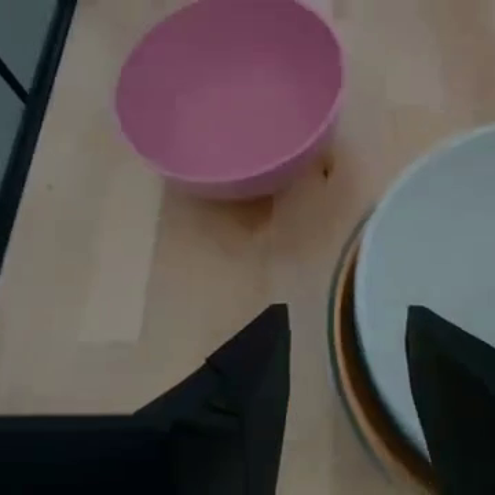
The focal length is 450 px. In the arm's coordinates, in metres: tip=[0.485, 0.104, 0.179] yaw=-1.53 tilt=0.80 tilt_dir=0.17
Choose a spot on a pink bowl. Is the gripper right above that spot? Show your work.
Pink bowl: pixel (231, 84)
Where the gripper would land: (352, 375)
Gap right in the image ~ -0.083 m
Gap up in the image ~ 0.227 m
Image right, in the arm's axes = (cos(yaw), sin(yaw)) = (cos(-1.53), sin(-1.53)) = (0.041, -0.999)
Image up, in the arm's axes = (-sin(yaw), cos(yaw)) = (0.999, 0.041)
Move = gap right * image right + gap up * image up = -0.083 * (0.041, -0.999) + 0.227 * (0.999, 0.041) = (0.223, 0.092) m
Target = tip + move = (0.485, 0.104) + (0.223, 0.092) = (0.708, 0.196) m
Distance to move = sqrt(0.223**2 + 0.092**2) = 0.241 m
Lined up (within 0.02 m)? 0.241 >= 0.02, so no
